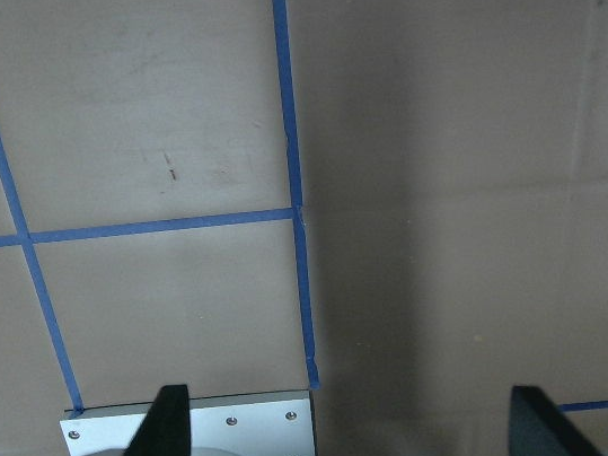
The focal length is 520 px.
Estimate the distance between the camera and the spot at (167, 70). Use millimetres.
About 406mm
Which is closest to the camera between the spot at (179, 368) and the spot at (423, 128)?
The spot at (423, 128)
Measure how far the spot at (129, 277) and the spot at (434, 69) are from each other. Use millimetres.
About 317mm
